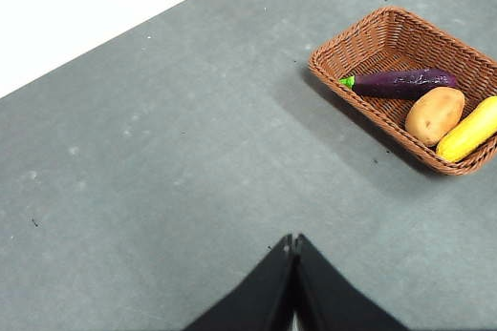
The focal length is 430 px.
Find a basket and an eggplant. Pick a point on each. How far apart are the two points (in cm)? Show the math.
Basket: at (363, 35), depth ≈ 69.1 cm
Eggplant: at (401, 82), depth ≈ 62.9 cm
Difference across the image ≈ 9.7 cm
Depth difference = 69.1 - 62.9 = 6.2 cm
Total distance = √(difference across the image² + depth difference²) = √(9.7² + 6.2²) = 11.5 cm
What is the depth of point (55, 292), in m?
0.539
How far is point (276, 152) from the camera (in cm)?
63.2
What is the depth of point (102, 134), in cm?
68.0
